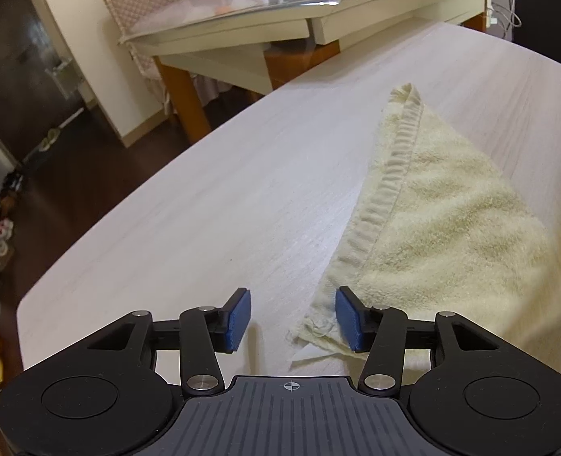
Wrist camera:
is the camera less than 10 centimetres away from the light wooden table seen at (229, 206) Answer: no
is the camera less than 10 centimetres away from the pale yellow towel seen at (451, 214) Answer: no
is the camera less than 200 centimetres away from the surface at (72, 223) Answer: yes
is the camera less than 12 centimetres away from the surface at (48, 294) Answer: no
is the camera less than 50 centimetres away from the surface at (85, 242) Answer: yes
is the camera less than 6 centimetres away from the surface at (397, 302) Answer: no
